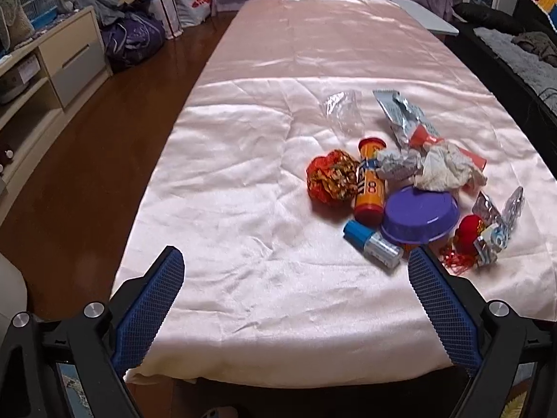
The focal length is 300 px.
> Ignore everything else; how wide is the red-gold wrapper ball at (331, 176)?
approx. 4.8 cm
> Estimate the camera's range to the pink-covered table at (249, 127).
approx. 37.8 cm
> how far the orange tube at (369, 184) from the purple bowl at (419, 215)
approx. 5.8 cm
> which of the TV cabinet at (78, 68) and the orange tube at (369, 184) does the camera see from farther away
the TV cabinet
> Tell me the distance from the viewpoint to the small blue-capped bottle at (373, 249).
approx. 23.8 cm
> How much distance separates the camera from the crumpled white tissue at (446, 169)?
approx. 25.1 cm
